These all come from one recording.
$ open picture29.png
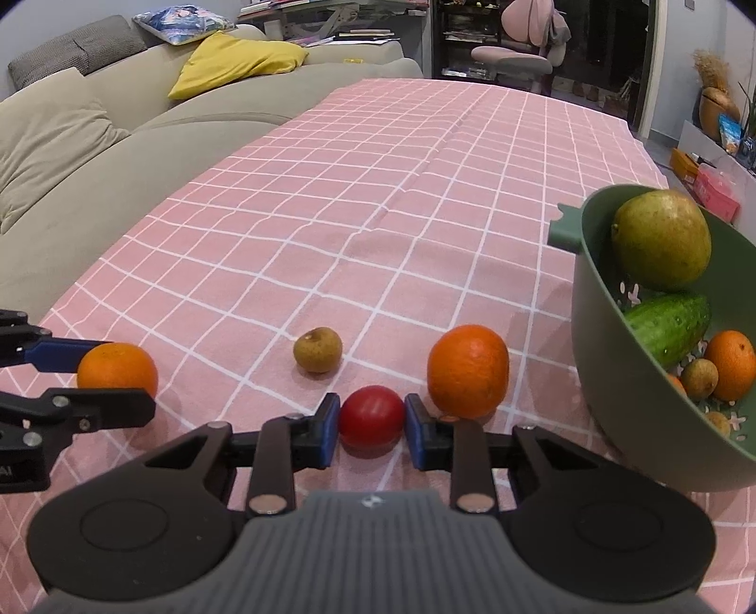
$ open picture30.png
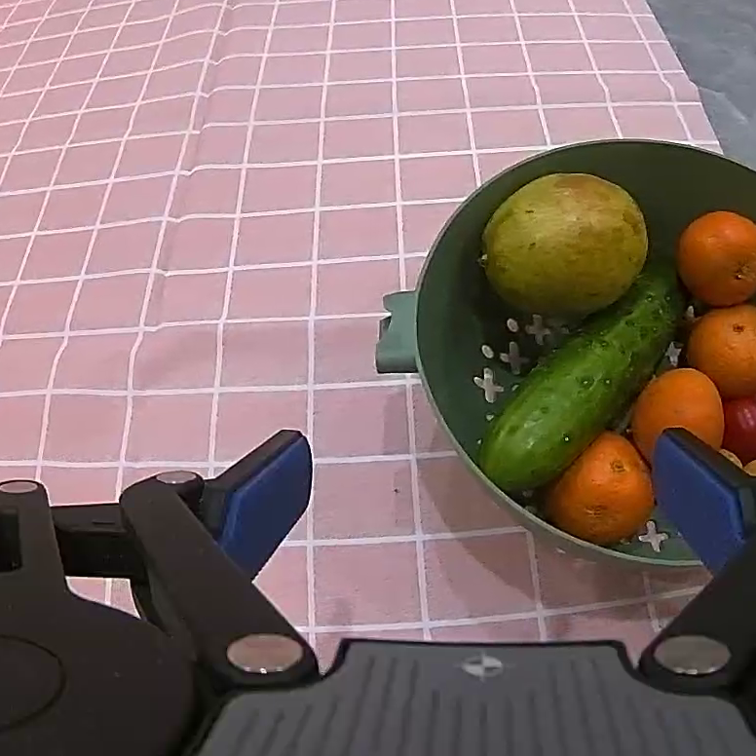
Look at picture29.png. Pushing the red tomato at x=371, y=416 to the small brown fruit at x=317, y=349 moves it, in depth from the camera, farther
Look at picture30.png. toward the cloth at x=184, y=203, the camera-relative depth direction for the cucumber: farther
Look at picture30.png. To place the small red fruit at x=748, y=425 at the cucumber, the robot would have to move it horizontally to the left in the image.
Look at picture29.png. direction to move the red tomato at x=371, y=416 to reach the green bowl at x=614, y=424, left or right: right
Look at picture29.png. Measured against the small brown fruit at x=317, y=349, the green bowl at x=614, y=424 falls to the right in the image.
